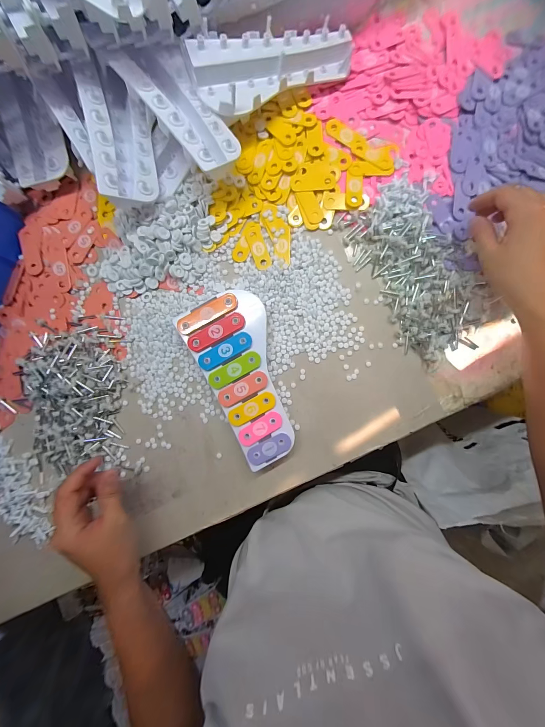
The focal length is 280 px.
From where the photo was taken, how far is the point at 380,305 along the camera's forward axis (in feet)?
1.29

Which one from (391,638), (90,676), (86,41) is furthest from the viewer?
(90,676)

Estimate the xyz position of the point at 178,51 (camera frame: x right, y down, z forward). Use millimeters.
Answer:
(-119, -394, 351)

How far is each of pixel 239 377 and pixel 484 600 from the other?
31.2 cm

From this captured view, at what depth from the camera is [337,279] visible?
15.60 inches

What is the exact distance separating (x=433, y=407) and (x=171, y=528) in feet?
1.30

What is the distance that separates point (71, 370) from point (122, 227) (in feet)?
0.69

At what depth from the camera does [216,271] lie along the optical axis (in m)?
0.40

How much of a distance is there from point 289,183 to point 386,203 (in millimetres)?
137

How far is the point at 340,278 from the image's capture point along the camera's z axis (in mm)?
396

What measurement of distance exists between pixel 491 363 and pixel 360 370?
18.0 cm

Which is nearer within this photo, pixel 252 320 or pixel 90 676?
pixel 252 320

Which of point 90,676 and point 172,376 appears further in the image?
point 90,676

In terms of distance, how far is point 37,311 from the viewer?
396 mm

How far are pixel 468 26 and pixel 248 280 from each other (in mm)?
495

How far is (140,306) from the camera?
40.3 cm

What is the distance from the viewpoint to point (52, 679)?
0.77m

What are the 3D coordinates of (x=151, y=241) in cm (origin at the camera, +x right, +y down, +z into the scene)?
(-16.4, -16.5, 37.7)

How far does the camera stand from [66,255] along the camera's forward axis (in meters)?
0.40

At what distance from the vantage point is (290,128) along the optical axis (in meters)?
0.39

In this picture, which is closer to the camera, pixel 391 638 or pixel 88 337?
pixel 391 638

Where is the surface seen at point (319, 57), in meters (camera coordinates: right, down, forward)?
(0.065, -0.422, 0.385)

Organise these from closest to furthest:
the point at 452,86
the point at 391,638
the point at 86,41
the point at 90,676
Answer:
the point at 391,638 < the point at 86,41 < the point at 452,86 < the point at 90,676
